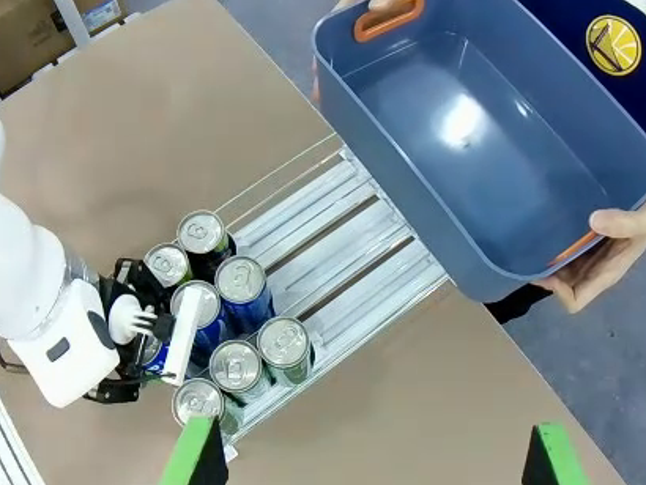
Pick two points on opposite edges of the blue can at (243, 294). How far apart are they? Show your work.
True span ≈ 4.7 cm
Edges: (224, 303), (266, 285)
Apparent span = √((266 − 224)² + (303 − 285)²) = 46 px
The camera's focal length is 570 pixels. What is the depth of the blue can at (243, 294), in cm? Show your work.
Depth = focal length × true span / apparent span = 570 × 4.7 / 46 = 58.2 cm
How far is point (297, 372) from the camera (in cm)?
57.8
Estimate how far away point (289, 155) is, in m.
0.776
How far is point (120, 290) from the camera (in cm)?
42.7
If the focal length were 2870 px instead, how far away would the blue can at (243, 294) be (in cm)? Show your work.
Depth = focal length × true span / apparent span = 2870 × 4.7 / 46 = 293.2 cm
